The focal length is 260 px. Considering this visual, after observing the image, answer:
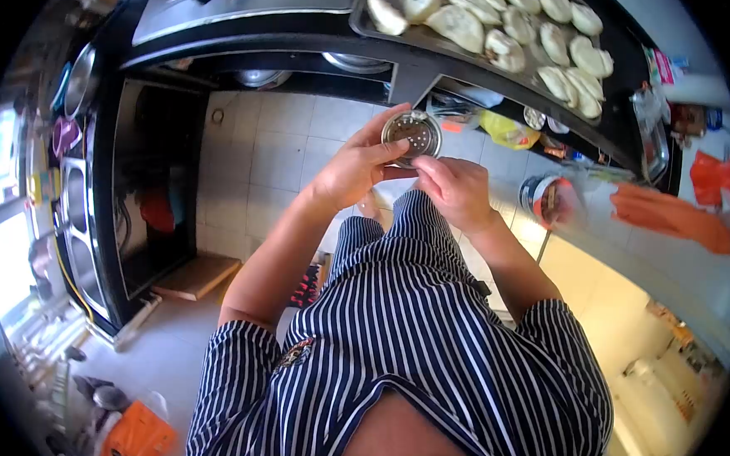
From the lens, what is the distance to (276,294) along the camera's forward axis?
31.8 centimetres

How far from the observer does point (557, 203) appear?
3.465 ft

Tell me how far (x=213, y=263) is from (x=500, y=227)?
5.223 feet

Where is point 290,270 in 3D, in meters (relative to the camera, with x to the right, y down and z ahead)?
(-0.097, 0.056, 0.321)

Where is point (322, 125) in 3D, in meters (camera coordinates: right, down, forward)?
(-0.208, -0.514, 1.192)

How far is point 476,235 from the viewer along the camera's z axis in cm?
33.4

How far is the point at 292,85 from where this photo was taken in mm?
1050

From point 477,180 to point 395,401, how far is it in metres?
0.270

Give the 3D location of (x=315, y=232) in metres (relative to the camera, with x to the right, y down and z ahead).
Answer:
(-0.063, 0.006, 0.326)

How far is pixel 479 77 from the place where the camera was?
1.650 ft

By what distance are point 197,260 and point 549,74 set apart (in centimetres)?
186.0

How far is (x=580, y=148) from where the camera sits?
0.833 metres

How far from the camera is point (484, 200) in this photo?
324 millimetres

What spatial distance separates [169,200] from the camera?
1106 millimetres

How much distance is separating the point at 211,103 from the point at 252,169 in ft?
1.587

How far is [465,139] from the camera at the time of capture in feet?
3.840

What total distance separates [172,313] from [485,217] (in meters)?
1.333
